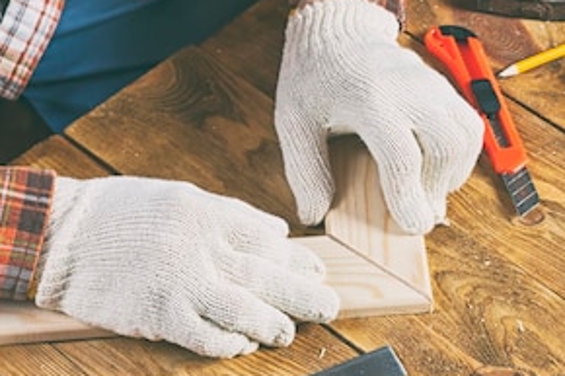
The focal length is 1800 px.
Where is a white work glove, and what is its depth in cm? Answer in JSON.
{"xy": [178, 267], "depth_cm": 115.4}
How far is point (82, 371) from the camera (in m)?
1.159
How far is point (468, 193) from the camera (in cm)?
124.6
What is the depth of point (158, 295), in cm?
114.9
